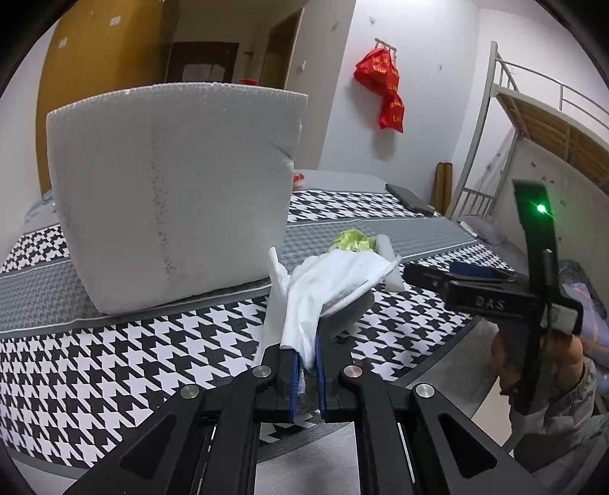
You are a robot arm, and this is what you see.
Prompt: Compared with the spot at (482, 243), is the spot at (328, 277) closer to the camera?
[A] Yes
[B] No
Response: [A] Yes

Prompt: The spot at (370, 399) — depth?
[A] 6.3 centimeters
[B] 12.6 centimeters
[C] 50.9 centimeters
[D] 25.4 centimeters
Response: [A] 6.3 centimeters

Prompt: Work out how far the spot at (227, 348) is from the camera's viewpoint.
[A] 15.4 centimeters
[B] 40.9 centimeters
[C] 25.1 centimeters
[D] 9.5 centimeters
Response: [A] 15.4 centimeters

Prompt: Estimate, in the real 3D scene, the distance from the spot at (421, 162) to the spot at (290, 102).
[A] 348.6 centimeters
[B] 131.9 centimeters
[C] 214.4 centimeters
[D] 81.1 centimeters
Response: [C] 214.4 centimeters

